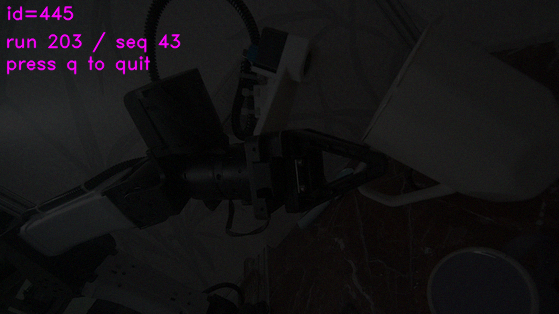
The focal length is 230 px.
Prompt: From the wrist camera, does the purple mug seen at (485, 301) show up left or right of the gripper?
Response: Right for the purple mug seen at (485, 301).

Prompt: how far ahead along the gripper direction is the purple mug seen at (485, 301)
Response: It's 5.3 cm.

